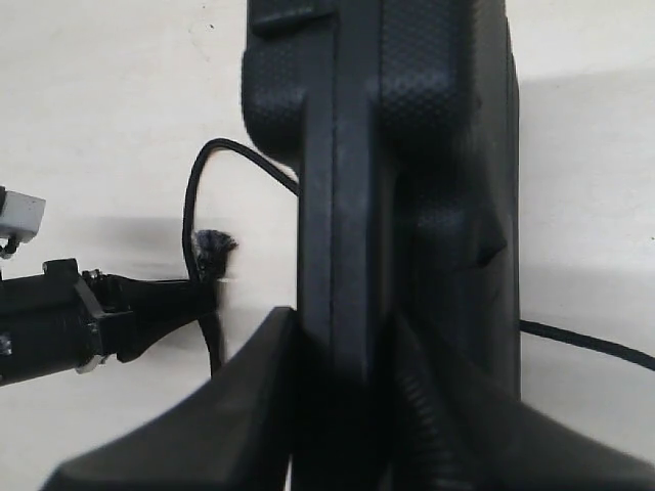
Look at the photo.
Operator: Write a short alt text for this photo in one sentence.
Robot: Close-up view of a dark textured object on a pale surface, with a black cable and a black device beside it.
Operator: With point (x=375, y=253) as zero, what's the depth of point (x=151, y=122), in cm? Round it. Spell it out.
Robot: Thirty-two centimetres.
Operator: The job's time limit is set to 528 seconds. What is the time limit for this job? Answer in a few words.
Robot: 528 seconds
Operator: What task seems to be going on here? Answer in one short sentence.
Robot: A gripper seems to be reaching for or holding a black case by its handle.
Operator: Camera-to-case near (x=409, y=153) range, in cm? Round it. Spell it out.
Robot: Eleven centimetres.
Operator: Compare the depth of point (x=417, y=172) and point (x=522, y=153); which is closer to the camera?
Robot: Point (x=417, y=172).
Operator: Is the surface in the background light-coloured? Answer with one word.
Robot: Yes
